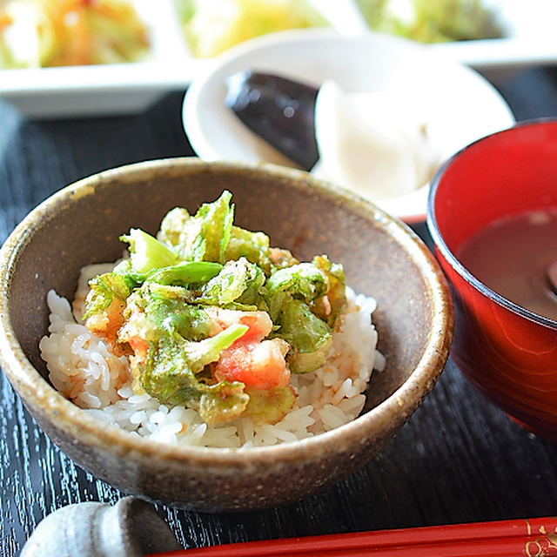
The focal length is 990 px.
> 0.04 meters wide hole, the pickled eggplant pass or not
Yes
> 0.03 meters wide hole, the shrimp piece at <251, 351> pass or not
Yes
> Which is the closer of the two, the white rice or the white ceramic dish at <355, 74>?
The white rice
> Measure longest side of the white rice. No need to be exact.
0.08 meters
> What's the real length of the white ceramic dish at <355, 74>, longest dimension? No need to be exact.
0.13 meters
